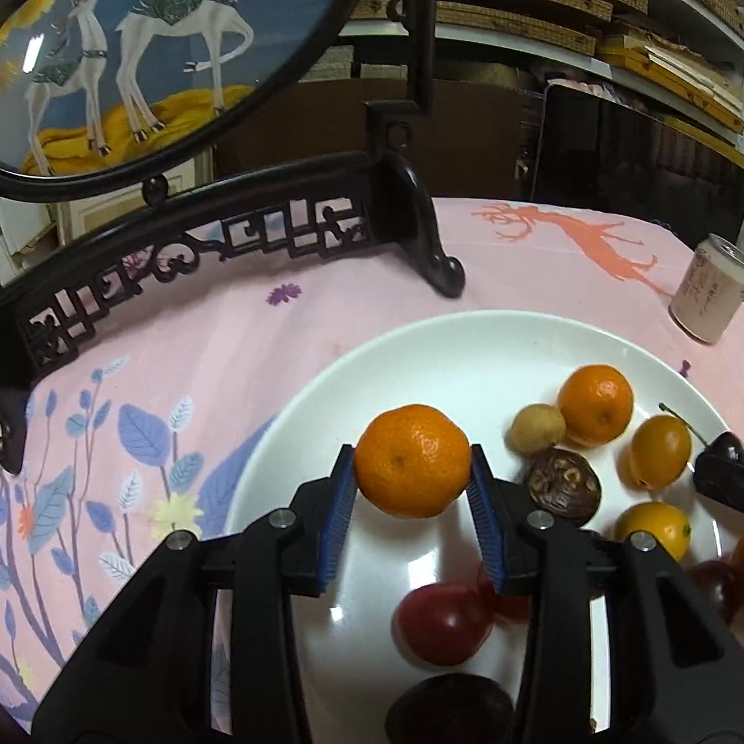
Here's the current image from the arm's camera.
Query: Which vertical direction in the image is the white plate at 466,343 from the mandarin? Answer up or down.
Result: Up.
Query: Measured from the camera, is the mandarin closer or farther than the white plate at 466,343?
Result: Closer.
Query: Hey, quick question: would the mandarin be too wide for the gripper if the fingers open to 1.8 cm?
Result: Yes.
